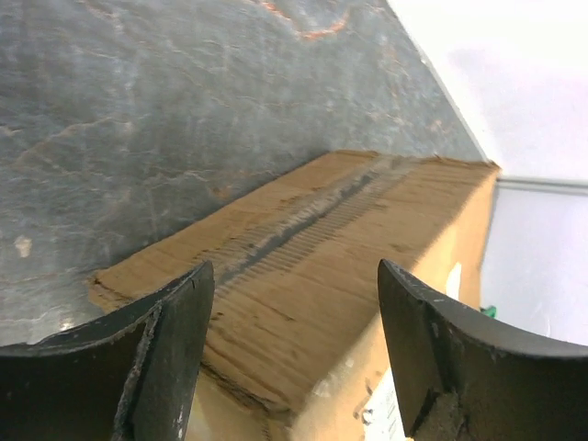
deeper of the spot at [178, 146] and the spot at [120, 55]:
the spot at [178, 146]
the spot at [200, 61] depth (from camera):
240 millimeters
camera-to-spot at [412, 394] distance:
103 millimeters
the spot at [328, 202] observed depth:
239 millimeters
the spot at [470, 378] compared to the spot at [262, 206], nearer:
the spot at [470, 378]
